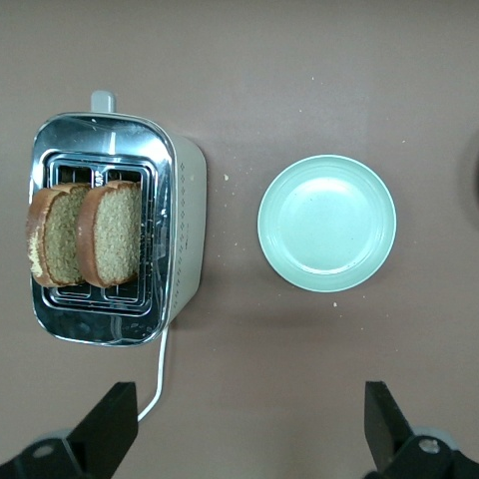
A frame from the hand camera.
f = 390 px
To place the mint-green plate located at column 327, row 220 at the horizontal centre of the image, should we move it left or right?
=> left
Left or right: which way does the mint-green plate located at column 327, row 220 travel to reach the toaster in this shot?
=> left
Would a person carrying the bread slice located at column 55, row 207 over to the mint-green plate located at column 327, row 220 have to move it toward the right or the left side of the photo?
=> right
If the robot picked up the mint-green plate located at column 327, row 220 and carried it over to the toaster, would it move up or down in the image?
=> up
The gripper should steer clear of the bread slice. Does that mean moving down or up in the image?
=> down
Against the bread slice as a reference, what is the depth of the mint-green plate located at column 327, row 220 relative to the camera? Answer farther or closer.
=> farther
Would advancing the gripper 10 centimetres along its pointing direction leave the fingertips short of the point level with the toaster? (Y/N)
=> Y
